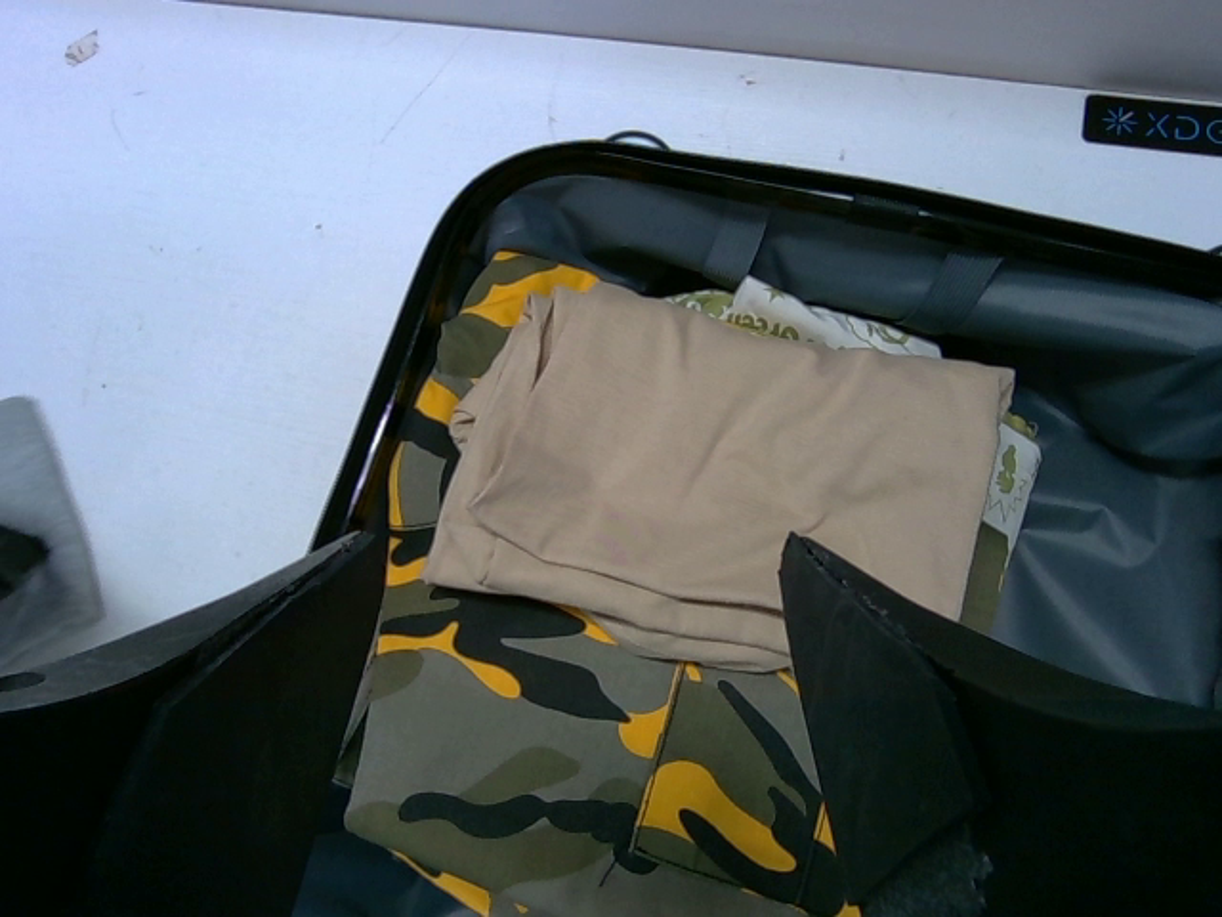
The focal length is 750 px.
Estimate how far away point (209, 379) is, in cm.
49.2
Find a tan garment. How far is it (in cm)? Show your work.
Pixel: (726, 461)
Edges: (450, 433), (973, 544)
Span in the image = √((973 − 450)² + (544 − 433)²) = 535 px
True span ≈ 23.3 cm
Depth = focal length × true span / span in the image = 750 × 23.3 / 535 = 32.7 cm
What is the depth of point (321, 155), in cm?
51.8
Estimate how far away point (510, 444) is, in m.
0.332
